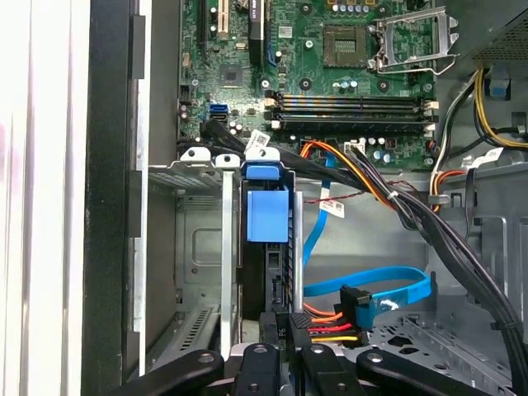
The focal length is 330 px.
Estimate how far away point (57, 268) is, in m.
0.319
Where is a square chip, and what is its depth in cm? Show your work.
Pixel: (345, 41)
Edge pixels: (324, 46), (366, 46)
Size in pixels = 366 - 324 = 42 px
Real size ≈ 4.1 cm
Distance = focal length * real size / size in pixels = 330 * 4.1 / 42 = 32.2 cm
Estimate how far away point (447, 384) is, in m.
0.093
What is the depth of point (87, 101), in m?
0.151
